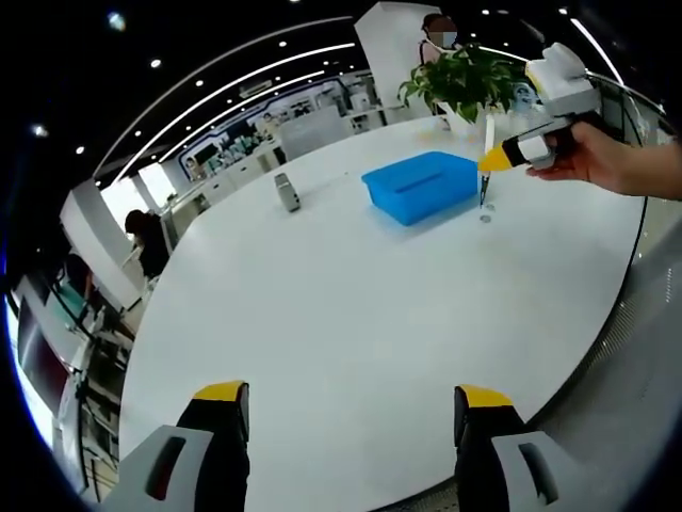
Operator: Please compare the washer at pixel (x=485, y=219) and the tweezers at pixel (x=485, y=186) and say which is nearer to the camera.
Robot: The tweezers.
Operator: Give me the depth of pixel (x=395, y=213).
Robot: 31.1 cm.
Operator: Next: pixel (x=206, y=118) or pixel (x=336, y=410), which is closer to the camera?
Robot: Pixel (x=336, y=410).
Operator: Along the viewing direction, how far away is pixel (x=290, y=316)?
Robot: 25.7 cm.
